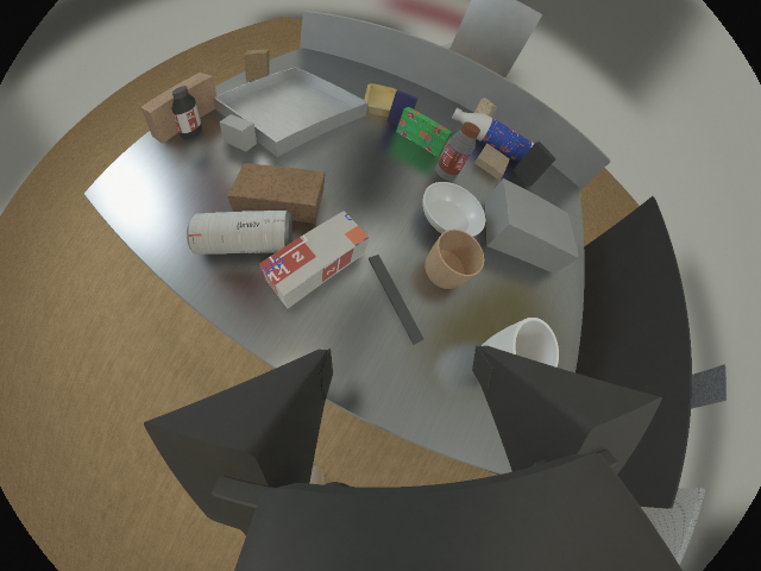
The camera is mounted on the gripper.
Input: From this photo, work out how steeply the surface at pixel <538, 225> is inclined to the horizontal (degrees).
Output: 0
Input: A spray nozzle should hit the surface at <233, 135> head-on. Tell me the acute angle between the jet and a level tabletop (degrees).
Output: 1
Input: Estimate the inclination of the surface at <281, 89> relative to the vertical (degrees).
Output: 89
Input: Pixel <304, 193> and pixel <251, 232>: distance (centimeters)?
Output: 9.1
